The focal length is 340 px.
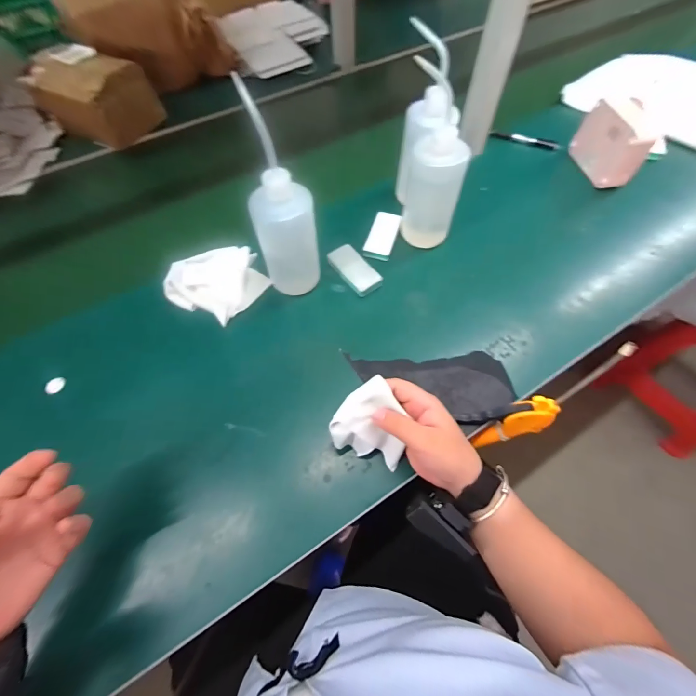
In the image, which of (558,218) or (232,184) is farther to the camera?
(232,184)

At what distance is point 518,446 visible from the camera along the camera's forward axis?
1193mm

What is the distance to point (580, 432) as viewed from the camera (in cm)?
113.0

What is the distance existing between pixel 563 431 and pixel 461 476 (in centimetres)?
103.7

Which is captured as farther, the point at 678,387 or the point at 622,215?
the point at 678,387

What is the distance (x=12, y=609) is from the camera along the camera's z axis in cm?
26.2

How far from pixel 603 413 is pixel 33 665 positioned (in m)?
1.375

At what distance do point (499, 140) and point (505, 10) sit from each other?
9.19 inches

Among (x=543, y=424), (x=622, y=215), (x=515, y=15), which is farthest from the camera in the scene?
(x=622, y=215)

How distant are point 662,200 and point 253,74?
0.878 m

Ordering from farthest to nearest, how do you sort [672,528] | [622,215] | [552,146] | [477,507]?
[672,528] > [552,146] > [622,215] > [477,507]

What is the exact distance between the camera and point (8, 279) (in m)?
0.639

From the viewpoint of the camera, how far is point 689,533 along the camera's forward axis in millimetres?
969

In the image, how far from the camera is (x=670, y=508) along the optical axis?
0.977m

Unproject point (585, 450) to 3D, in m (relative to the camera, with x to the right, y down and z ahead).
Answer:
(0.777, 0.335, 1.111)

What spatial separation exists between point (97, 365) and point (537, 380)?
60.2 cm

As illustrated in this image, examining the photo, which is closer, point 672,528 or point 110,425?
point 110,425

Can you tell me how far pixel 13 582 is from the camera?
0.265 m

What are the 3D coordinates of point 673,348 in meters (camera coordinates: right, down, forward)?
(0.953, 0.002, 0.993)

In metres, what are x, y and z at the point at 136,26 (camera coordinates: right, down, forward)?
(-0.433, -0.658, 0.693)

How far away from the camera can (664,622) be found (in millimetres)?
889

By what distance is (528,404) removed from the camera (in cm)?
39.6

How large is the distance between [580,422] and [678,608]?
50.6 cm
